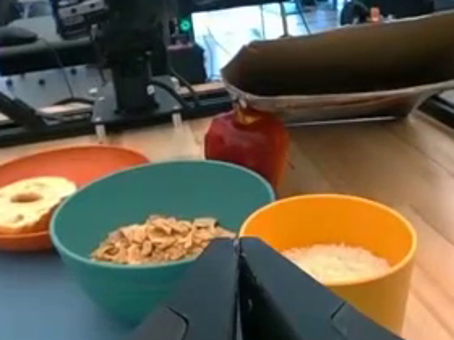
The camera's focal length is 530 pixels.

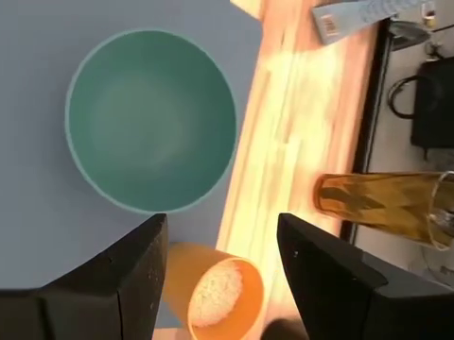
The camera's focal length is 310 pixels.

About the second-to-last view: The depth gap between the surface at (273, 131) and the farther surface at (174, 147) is 18.1 cm.
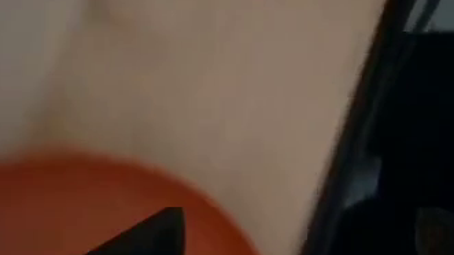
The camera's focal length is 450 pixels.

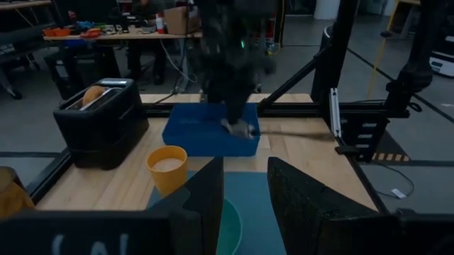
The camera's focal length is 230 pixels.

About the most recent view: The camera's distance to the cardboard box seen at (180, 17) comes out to 257.9 cm.
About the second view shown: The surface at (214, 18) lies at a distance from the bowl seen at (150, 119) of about 14.2 cm.
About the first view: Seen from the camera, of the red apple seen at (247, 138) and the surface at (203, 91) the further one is the surface at (203, 91).
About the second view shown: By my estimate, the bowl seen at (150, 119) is 31.0 cm from the camera.
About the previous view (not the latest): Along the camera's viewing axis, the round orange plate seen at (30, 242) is 20.5 cm out.
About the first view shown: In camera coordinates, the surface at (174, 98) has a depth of 73.8 cm.
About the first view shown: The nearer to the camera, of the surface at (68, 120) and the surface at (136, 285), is the surface at (136, 285).
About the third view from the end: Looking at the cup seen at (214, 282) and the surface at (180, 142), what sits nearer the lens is the cup seen at (214, 282).
